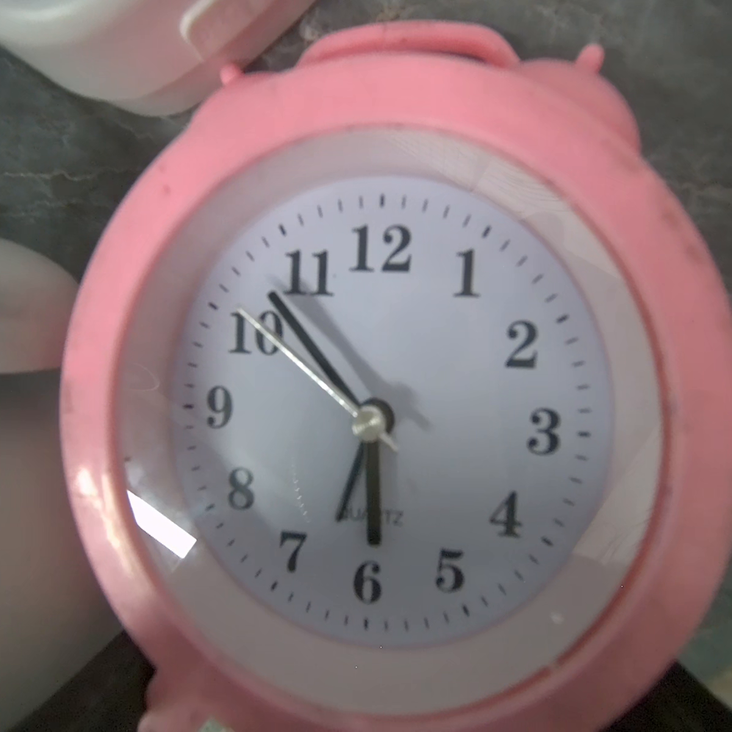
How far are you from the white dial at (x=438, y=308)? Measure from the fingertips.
The white dial at (x=438, y=308) sits 0.065 metres from the gripper's fingertips.
